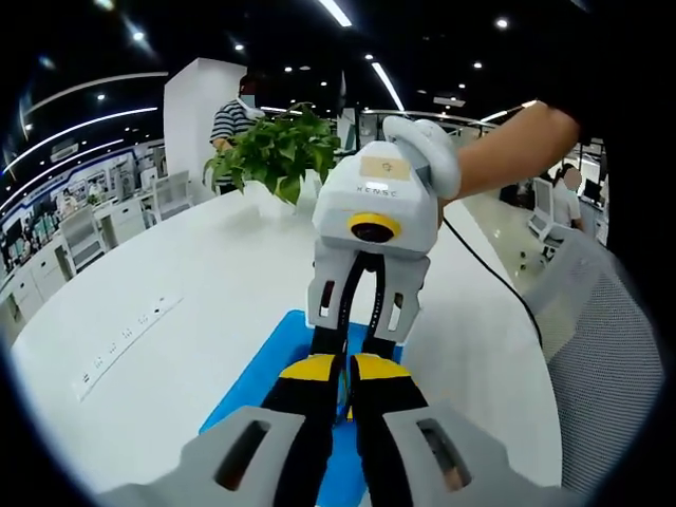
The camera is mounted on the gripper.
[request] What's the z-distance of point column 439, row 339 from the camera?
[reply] 249 mm
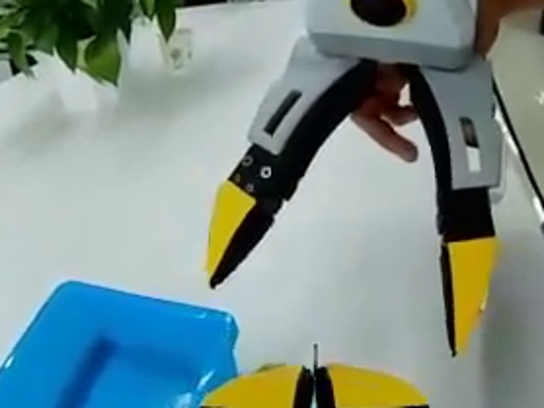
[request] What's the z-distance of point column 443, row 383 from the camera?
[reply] 211 mm
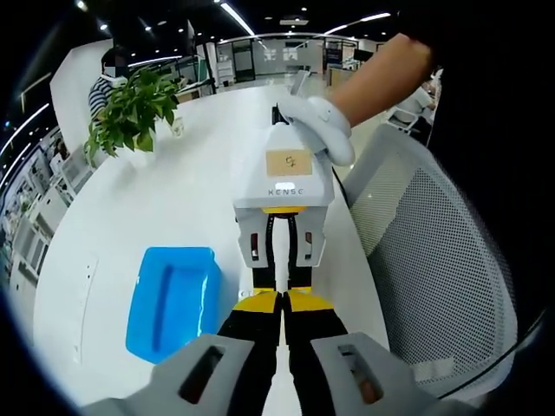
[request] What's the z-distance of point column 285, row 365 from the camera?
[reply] 161 mm
